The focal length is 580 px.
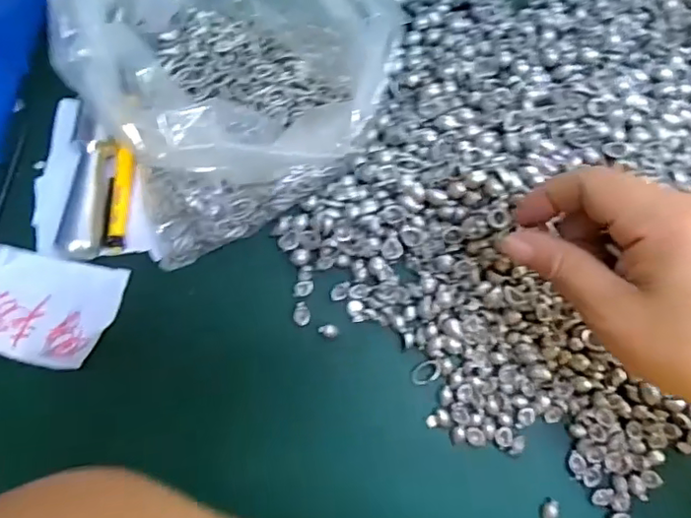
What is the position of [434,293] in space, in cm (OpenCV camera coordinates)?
(4.7, 1.8, 30.9)

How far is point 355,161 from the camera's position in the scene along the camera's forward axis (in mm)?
321

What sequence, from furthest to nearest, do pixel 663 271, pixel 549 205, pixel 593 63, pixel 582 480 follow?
pixel 593 63, pixel 582 480, pixel 549 205, pixel 663 271

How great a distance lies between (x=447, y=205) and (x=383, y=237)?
40mm

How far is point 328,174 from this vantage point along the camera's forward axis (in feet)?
1.05

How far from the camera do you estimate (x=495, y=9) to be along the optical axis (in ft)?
1.11

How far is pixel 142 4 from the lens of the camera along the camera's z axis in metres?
0.33

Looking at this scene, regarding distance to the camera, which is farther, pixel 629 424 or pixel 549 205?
pixel 629 424

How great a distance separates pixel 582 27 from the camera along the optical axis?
0.34 m

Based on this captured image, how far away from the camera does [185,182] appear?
11.94 inches

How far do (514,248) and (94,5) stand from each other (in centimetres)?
22.4

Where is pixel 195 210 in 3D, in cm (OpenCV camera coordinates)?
(-7.8, -2.6, 29.8)

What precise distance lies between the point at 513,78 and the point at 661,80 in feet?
0.28

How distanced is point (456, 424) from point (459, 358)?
0.03 m

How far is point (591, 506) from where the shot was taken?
0.30 metres

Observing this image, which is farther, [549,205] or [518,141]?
[518,141]

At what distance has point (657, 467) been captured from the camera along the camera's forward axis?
0.30 m

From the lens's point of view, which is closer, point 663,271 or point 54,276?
point 663,271

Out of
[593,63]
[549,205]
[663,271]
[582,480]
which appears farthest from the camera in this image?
[593,63]

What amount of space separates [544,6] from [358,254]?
7.73 inches

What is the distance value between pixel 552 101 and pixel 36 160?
29.0cm

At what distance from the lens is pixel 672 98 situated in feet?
1.07

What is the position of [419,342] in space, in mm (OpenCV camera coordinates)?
(38, 42, 306)
